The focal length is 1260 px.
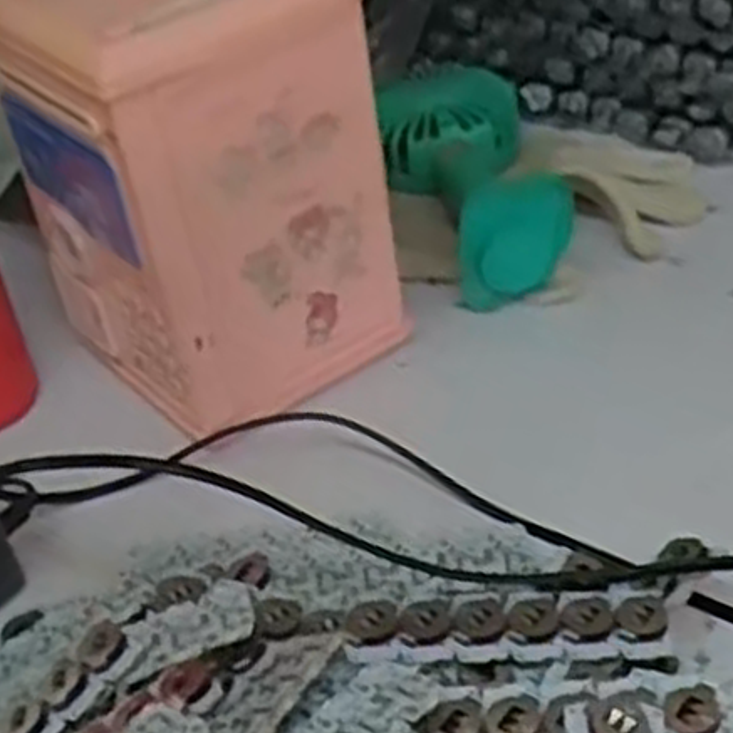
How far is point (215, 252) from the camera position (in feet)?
1.721

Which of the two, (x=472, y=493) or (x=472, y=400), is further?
(x=472, y=400)

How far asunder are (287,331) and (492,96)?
240mm

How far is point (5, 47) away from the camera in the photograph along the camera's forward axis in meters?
0.547

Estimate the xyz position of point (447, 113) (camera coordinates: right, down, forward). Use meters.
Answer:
(0.045, -0.138, 0.716)

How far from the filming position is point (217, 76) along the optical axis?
49.9 centimetres

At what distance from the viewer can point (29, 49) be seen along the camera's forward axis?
0.546m

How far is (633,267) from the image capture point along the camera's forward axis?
652 millimetres

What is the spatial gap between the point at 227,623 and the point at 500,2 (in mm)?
500

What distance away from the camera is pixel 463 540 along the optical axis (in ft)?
1.615

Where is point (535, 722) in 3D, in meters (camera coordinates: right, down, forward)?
(0.053, 0.111, 0.385)

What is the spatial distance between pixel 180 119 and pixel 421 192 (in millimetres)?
253

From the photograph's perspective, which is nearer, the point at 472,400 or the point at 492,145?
the point at 472,400

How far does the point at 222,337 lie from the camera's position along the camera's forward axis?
54.7 cm

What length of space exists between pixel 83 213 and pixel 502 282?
0.664 feet

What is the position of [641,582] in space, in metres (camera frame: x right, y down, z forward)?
(0.097, 0.076, 0.439)

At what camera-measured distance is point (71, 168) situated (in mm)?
548

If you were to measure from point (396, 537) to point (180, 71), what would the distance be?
0.195 meters

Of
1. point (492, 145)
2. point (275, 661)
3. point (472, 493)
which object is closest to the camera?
point (275, 661)

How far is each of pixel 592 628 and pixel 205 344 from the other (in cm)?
21.5

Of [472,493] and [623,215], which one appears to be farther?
[623,215]

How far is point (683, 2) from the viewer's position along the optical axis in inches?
27.48

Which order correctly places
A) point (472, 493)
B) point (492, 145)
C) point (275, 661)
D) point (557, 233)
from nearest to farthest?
point (275, 661) < point (472, 493) < point (557, 233) < point (492, 145)
